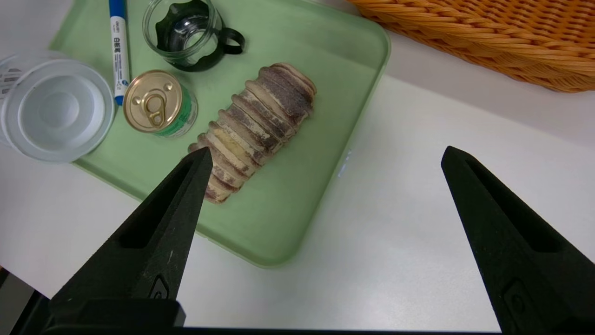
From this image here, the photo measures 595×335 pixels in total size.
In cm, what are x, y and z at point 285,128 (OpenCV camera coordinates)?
(-1.4, -3.8, 28.1)

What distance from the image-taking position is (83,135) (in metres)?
0.325

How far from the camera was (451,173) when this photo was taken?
11.2 cm

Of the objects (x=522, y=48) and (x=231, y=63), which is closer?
(x=522, y=48)

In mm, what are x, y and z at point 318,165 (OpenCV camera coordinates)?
(18, -4, 302)

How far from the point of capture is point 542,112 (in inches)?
10.97

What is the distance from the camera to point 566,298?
6.0cm

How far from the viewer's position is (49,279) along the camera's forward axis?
32.9 centimetres

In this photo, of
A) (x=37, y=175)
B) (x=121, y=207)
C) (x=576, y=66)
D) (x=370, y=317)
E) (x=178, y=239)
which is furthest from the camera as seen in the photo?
(x=37, y=175)

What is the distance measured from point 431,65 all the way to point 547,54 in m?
0.108

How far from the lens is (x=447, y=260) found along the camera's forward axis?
271 mm

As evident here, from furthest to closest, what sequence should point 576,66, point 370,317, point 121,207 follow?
point 121,207 → point 370,317 → point 576,66

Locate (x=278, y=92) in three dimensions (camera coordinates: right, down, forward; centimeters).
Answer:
(-2.0, -7.1, 27.8)

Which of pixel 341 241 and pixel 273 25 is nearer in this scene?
pixel 341 241

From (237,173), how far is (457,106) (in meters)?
0.221

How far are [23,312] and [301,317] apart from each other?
448 mm

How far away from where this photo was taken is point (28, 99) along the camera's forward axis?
262 mm

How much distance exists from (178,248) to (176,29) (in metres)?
0.313

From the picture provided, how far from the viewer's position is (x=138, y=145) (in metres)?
0.336

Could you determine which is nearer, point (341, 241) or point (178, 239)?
point (178, 239)

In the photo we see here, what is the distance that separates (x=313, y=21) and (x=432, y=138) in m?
0.176

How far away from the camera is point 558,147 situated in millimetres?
271

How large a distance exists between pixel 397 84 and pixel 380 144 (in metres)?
0.064
